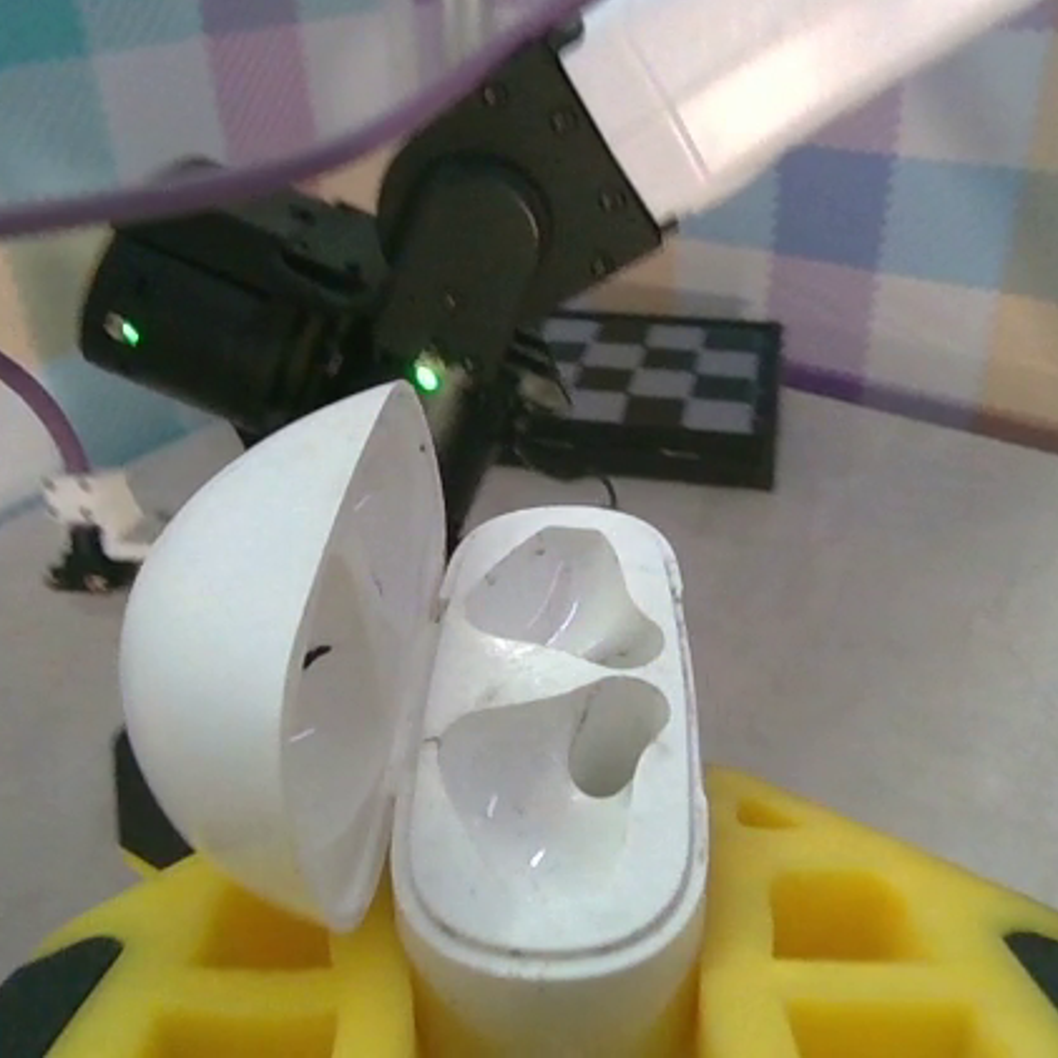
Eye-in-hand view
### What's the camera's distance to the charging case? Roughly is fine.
0.06 m

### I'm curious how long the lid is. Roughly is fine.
0.03 m

